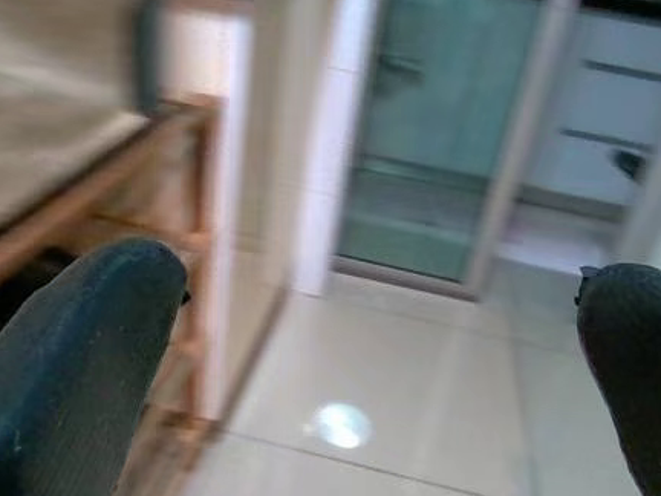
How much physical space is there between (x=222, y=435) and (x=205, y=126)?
21.79 inches

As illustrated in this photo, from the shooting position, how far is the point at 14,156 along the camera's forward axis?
15.15 inches

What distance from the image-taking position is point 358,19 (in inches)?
43.97

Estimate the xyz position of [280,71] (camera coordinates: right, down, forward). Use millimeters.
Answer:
(-72, -253, 874)

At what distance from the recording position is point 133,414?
0.288 feet

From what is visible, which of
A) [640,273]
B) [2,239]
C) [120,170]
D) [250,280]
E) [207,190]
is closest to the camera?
[640,273]

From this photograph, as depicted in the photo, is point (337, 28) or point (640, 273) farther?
point (337, 28)

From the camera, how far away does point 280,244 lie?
1.163 meters

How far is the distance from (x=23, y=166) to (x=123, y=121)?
0.135m

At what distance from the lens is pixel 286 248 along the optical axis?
48.19 inches

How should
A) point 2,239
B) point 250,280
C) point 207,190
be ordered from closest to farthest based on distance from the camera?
point 2,239 → point 207,190 → point 250,280

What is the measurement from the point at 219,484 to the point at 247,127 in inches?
21.92

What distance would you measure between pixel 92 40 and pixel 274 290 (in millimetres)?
795

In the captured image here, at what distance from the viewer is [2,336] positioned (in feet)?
0.227

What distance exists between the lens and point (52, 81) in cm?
40.9

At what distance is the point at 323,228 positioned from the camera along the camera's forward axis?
4.296 ft

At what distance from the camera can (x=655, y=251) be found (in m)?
1.212

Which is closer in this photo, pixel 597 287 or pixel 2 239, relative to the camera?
pixel 597 287

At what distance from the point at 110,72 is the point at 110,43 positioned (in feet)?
0.075

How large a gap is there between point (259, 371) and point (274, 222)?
0.309 metres

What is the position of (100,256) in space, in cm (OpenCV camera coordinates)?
(-3.1, 0.1, 8.3)

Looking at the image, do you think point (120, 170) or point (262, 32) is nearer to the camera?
point (120, 170)

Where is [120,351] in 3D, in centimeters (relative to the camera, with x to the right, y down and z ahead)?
(-2.7, 1.3, 8.0)
